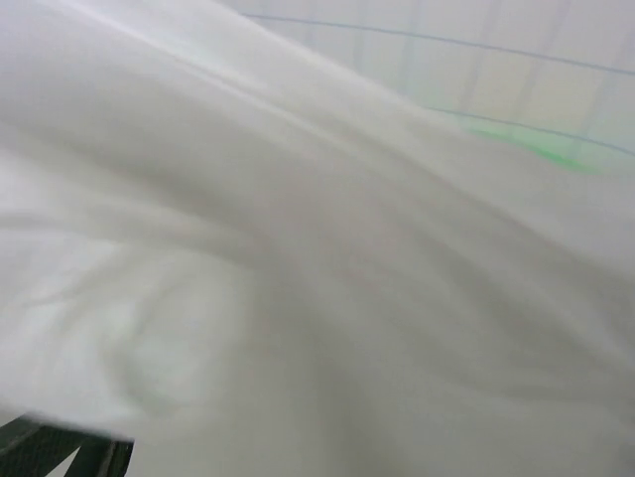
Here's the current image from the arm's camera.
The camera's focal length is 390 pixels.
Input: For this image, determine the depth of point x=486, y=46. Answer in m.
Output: 0.423 metres
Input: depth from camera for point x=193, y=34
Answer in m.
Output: 0.505 metres
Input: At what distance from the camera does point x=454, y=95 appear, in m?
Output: 0.466 metres
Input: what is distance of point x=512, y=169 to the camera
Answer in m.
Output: 0.461 metres
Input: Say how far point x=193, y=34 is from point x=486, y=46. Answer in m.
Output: 0.363 metres
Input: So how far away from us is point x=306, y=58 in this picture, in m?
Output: 0.499 metres
